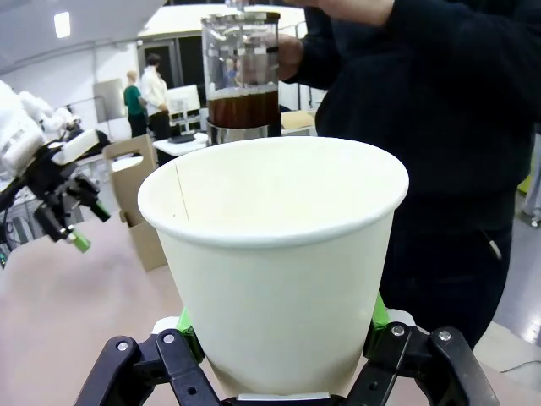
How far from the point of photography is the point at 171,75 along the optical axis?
591.4cm

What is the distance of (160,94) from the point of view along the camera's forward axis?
3893 mm

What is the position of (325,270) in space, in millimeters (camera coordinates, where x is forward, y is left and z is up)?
(67, -12, -13)

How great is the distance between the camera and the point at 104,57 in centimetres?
505.6

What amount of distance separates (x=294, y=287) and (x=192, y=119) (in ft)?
18.857

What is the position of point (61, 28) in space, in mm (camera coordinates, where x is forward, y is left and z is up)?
(3146, 3030, 2634)

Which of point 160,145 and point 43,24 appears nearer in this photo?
point 160,145

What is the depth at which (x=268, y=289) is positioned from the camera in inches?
2.66

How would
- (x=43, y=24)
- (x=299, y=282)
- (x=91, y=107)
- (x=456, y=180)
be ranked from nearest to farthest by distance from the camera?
(x=299, y=282) → (x=456, y=180) → (x=43, y=24) → (x=91, y=107)

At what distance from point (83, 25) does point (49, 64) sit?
1557mm

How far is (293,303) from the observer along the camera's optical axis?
7.0 centimetres

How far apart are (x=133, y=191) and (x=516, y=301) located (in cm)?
203.0

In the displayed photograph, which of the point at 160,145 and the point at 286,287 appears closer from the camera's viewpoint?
the point at 286,287

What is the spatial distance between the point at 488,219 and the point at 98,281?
624mm

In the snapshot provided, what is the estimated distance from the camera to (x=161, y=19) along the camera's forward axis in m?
5.245

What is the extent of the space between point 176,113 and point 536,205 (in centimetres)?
527.3

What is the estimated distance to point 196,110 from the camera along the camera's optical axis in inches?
210.97

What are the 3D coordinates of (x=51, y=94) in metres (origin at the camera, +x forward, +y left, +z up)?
(4.578, 4.233, 2.237)

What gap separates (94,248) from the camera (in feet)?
2.046

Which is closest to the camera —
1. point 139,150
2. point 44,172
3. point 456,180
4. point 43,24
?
point 456,180

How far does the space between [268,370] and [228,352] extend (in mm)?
14

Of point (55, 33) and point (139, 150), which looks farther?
point (55, 33)

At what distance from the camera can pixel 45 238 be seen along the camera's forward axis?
69.7 centimetres
